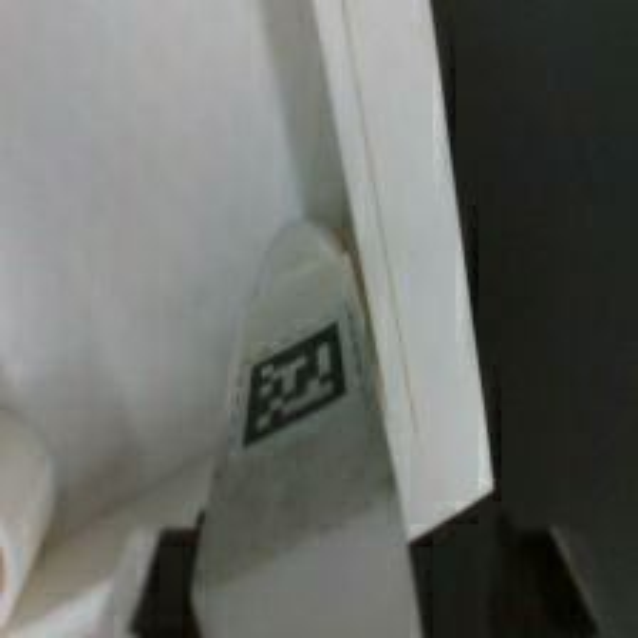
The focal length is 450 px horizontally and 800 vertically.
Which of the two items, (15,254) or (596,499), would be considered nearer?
(15,254)

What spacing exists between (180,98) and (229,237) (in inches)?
1.11

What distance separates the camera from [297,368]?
0.313ft

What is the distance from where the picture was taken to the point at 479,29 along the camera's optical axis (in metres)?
0.140

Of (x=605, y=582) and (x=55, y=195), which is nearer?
(x=55, y=195)

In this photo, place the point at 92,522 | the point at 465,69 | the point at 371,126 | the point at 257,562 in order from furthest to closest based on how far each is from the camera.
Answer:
the point at 92,522, the point at 465,69, the point at 371,126, the point at 257,562

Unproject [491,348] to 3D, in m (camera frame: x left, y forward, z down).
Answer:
(-0.061, 0.163, 0.007)

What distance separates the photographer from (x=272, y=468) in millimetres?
79

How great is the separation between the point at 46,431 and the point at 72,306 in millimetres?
29

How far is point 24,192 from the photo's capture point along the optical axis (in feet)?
0.469

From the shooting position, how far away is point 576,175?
0.152 m

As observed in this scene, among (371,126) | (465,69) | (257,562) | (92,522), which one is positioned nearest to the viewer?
(257,562)

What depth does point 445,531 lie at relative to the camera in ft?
0.585

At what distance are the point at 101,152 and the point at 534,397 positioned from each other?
15.7 cm

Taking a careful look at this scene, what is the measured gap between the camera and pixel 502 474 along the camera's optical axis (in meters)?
0.174

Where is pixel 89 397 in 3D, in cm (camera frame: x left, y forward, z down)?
(8.1, 15.7, 1.6)

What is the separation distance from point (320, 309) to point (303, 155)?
0.151 feet

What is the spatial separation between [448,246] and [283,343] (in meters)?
0.051

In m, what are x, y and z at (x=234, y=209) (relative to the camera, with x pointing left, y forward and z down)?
(0.029, 0.147, -0.019)

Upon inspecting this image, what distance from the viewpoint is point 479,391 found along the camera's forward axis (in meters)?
0.135

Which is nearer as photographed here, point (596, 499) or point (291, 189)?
point (291, 189)

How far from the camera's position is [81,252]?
14.7 cm

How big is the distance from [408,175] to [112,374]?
10.7cm
